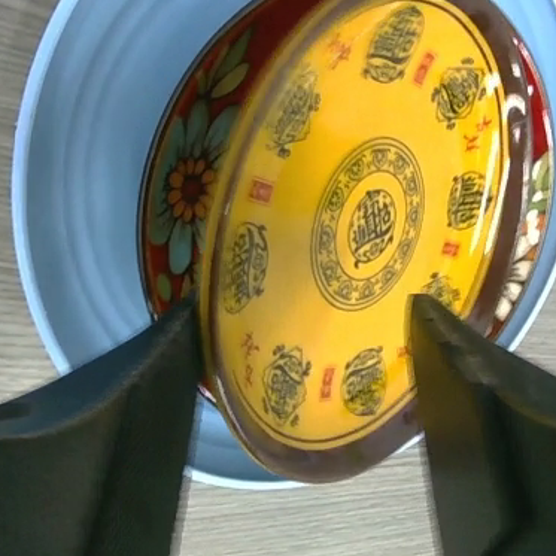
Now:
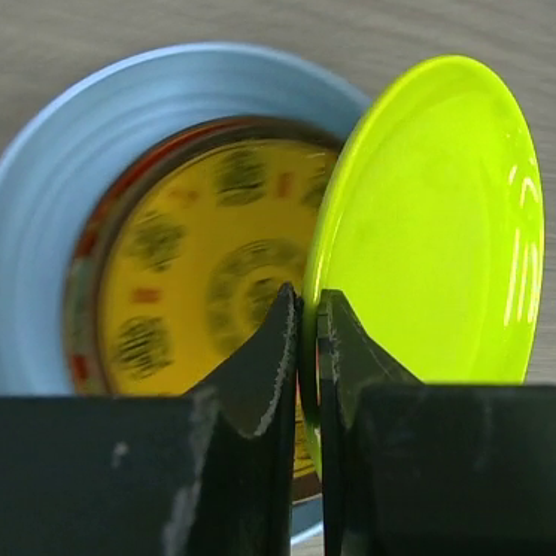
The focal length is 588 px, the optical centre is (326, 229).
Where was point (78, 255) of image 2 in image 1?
[173, 114]
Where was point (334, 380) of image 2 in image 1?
on the gripper
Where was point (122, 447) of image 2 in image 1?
on the gripper
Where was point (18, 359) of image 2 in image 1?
[80, 240]
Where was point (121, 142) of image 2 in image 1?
out of view
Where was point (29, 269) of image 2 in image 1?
[99, 117]
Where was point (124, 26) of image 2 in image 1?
out of view
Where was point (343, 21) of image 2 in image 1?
out of view
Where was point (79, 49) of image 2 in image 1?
out of view
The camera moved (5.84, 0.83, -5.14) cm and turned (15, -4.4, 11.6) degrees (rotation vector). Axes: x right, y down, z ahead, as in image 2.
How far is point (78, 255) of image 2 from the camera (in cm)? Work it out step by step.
In image 1: (173, 114)
Lens distortion: small
Without the rotation = (173, 114) rotated by (-15, 4.4, -11.6) degrees = (218, 297)
Shift in x = 218 − 78 = 140 px
Pixels from centre = 218 − 326 = -108 px
Depth = (focal length × move right − pixels from centre × move ahead) / shift = (588 × 5.84 − (-108) × (-5.14)) / 140 = (3433.92 − 555.12) / 140 = 2878.8 / 140 = 20.6 cm
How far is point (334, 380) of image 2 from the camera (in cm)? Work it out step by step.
In image 1: it moves with the camera, so can't triangulate
Depth by eye ≈ 8.8 cm
